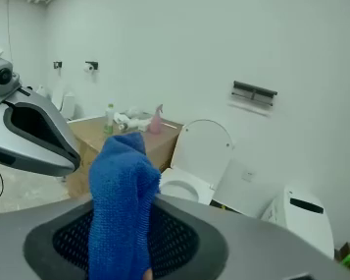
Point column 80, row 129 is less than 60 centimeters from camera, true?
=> nope
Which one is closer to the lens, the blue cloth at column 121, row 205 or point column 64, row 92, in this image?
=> the blue cloth at column 121, row 205
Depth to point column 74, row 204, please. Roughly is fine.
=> approximately 7 centimeters
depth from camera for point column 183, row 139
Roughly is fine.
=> approximately 108 centimeters
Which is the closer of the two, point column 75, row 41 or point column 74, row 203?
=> point column 74, row 203
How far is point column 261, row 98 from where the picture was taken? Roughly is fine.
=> approximately 102 centimeters
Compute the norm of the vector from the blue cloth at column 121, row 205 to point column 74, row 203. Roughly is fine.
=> approximately 3 centimeters
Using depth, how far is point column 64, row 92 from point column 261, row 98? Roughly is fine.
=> approximately 226 centimeters
